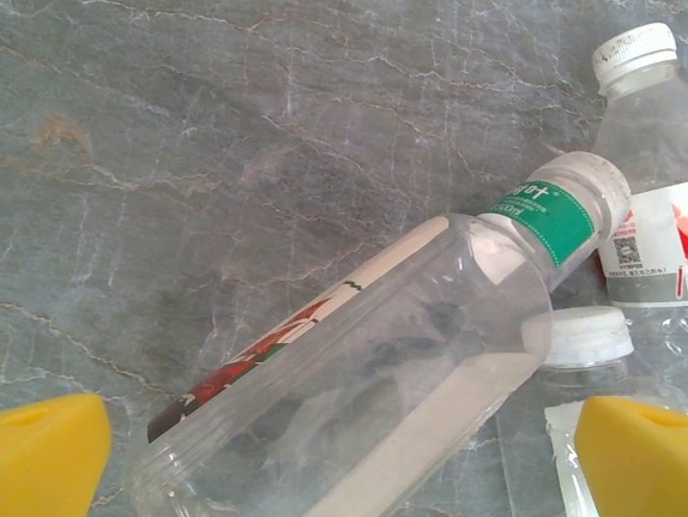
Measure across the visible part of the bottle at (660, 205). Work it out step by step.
Actual size ≈ 16.7 cm
Opposite edges: (658, 24), (663, 374)
Size in pixels = sqrt((663 - 658)^2 + (374 - 24)^2) = 350 px
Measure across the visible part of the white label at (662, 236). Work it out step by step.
Actual size ≈ 4.9 cm
Opposite edges: (662, 188), (662, 306)
Size in pixels = 306 - 188 = 118 px
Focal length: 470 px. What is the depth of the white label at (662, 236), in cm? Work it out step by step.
Depth = focal length * actual size / size in pixels = 470 * 4.9 / 118 = 19.5 cm
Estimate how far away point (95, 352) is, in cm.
16.8
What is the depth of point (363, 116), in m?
0.208
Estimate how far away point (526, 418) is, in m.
0.214
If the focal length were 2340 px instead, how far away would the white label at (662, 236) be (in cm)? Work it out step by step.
Depth = focal length * actual size / size in pixels = 2340 * 4.9 / 118 = 97.2 cm
